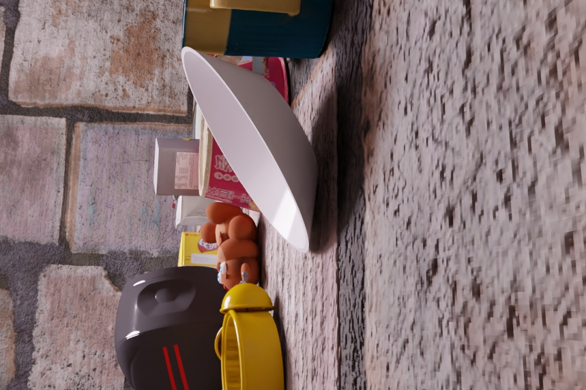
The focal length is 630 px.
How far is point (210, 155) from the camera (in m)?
0.62
